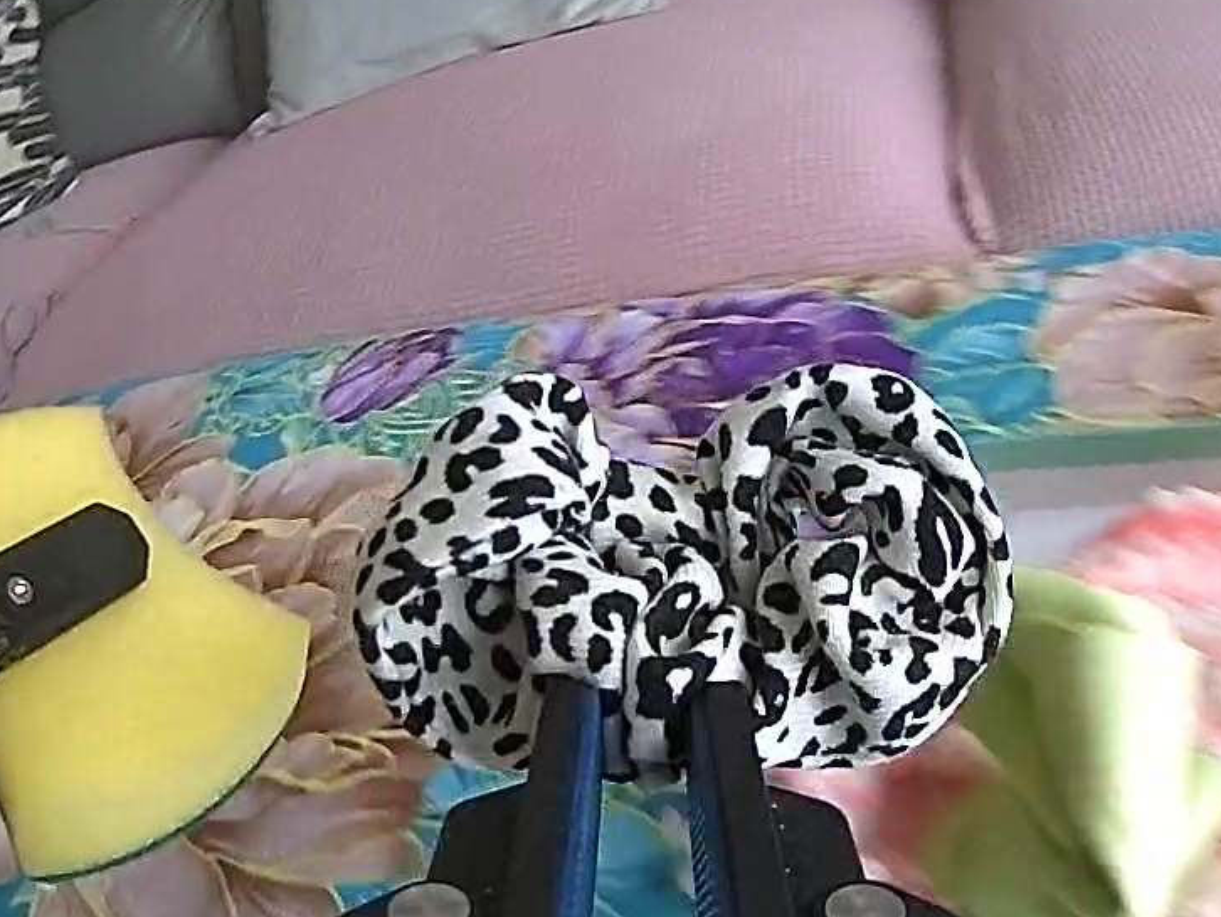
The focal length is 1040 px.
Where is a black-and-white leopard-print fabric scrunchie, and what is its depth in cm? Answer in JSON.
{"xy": [680, 581], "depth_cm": 13.0}
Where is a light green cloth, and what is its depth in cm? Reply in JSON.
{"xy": [1100, 766], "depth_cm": 16.8}
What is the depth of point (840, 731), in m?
0.13
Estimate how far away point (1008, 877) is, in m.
0.19
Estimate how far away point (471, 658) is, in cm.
13.0
